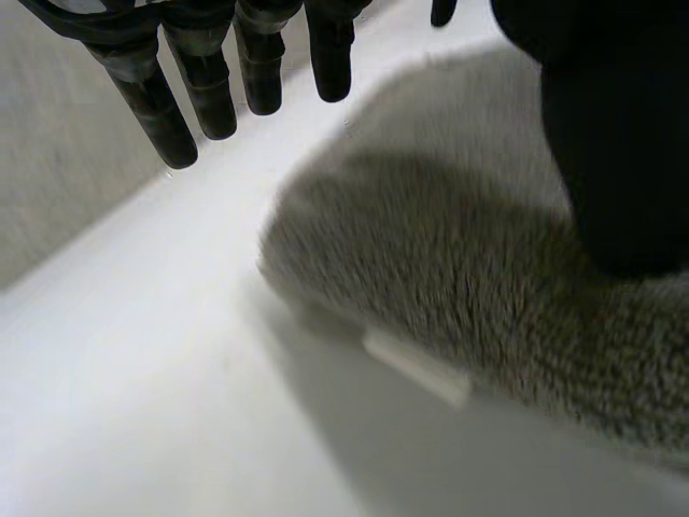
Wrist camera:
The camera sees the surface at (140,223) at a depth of 43.8 cm.
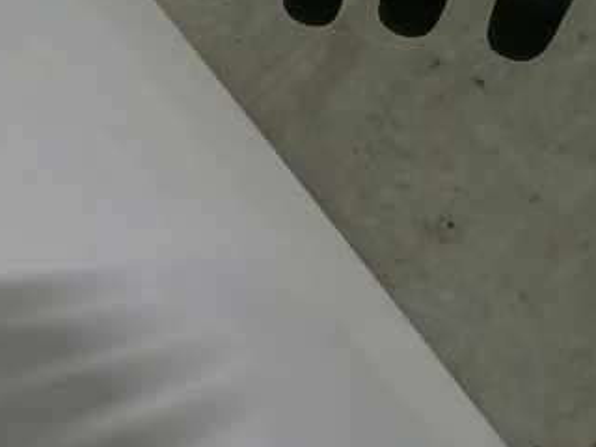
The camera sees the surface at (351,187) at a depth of 67.8 cm.
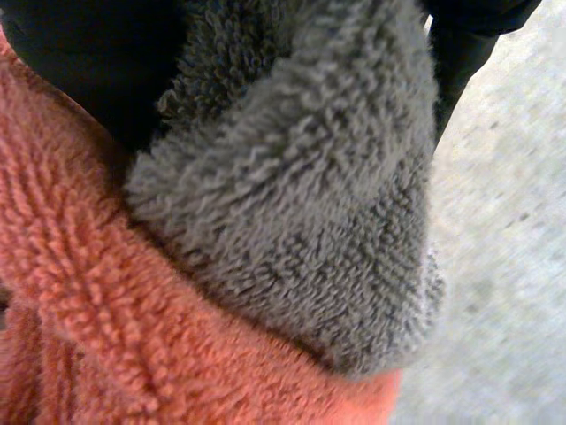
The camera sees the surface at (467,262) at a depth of 46.6 cm.
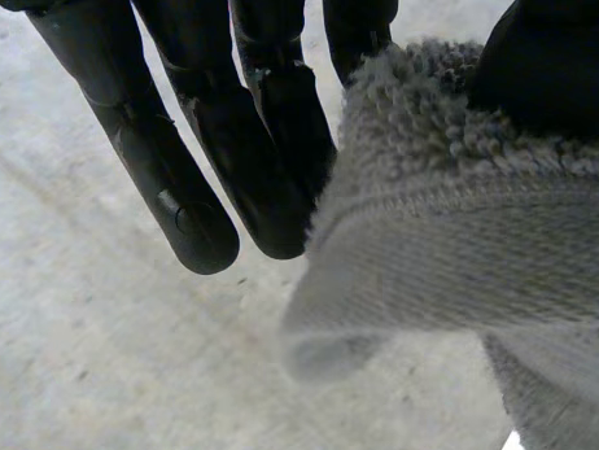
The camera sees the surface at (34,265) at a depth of 64.0 cm.
